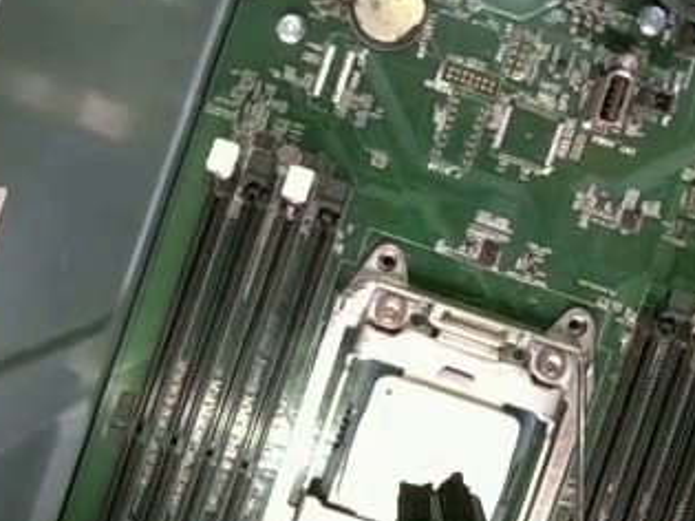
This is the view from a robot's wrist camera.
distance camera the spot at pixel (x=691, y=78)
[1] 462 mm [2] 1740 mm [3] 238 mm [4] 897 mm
3
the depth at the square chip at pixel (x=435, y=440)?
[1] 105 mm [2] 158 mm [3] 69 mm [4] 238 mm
4
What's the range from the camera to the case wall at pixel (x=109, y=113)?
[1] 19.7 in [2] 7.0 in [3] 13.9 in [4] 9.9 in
2
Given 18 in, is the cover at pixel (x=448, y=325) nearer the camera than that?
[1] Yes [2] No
1
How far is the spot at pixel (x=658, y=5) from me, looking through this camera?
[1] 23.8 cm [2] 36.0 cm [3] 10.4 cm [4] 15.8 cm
1
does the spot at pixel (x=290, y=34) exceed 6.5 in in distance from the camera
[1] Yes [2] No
1
